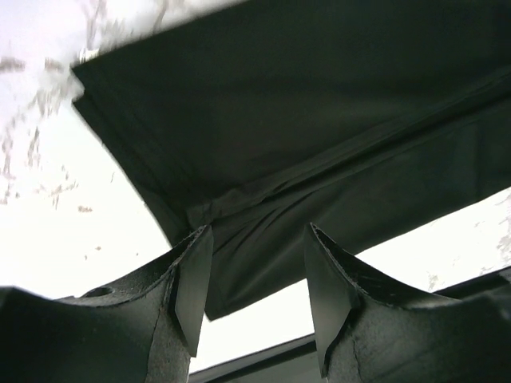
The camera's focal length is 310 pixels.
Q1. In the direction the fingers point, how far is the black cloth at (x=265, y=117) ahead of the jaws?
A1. 90 mm

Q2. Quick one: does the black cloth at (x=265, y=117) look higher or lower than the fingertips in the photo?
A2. higher

